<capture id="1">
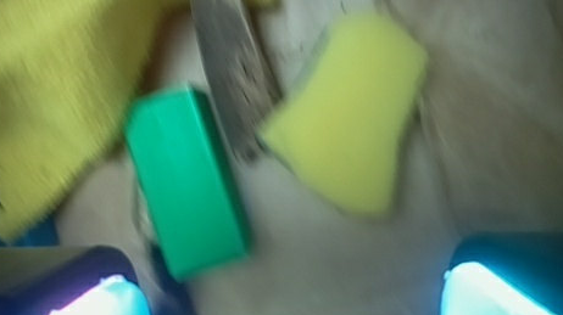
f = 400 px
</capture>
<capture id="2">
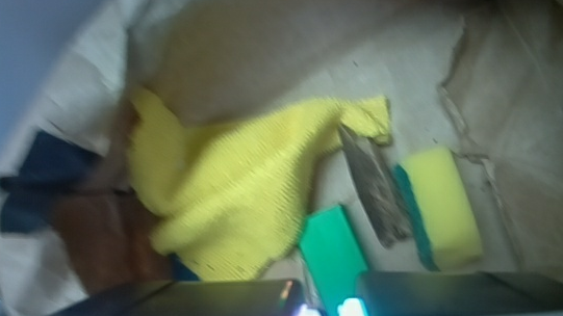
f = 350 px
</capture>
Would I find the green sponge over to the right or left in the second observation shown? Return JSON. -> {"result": "right"}
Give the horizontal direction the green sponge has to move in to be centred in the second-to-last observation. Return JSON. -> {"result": "right"}
